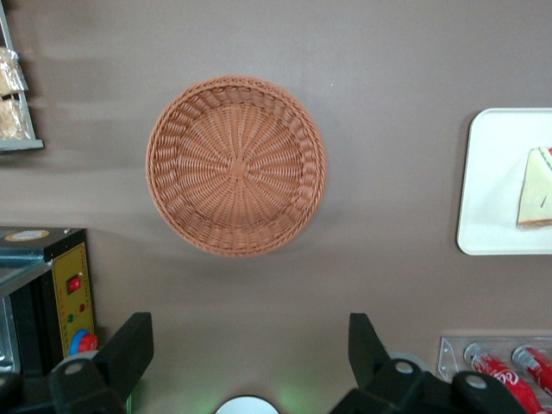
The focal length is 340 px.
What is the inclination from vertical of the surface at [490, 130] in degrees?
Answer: About 90°.
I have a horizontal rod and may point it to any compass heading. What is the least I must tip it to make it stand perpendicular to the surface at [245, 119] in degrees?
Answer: About 89°.
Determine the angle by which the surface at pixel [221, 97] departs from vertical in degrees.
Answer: About 39°.
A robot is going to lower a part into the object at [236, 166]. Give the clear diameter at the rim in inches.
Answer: About 11 inches.
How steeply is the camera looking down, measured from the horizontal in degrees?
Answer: About 78°.
